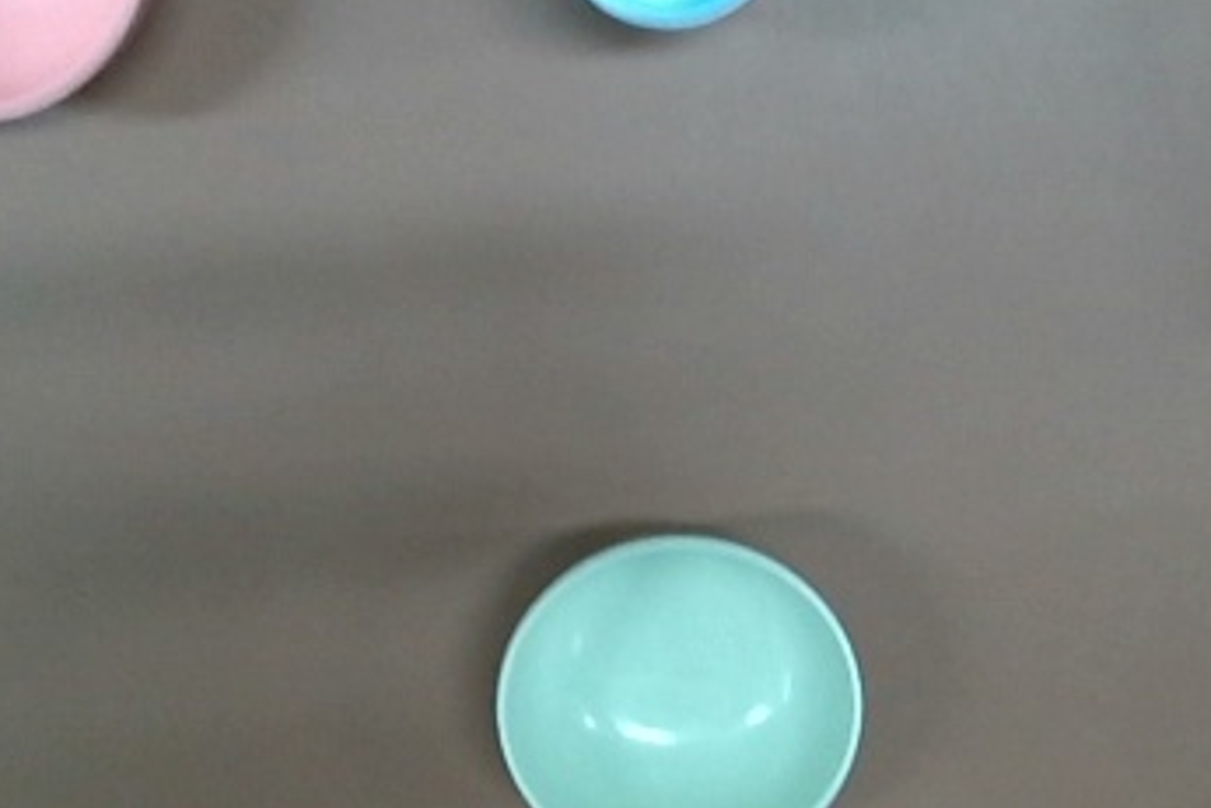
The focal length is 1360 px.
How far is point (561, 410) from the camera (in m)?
0.531
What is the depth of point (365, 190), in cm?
51.2
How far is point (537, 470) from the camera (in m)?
0.536
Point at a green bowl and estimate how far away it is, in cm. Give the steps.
Position in the image: (677, 694)
Opposite edges: (498, 706), (859, 706)
Size in the image = 859 - 498 = 361 px
Real size: about 14.2 cm
Depth = focal length * real size / size in the image = 1360 * 14.2 / 361 = 53.5 cm
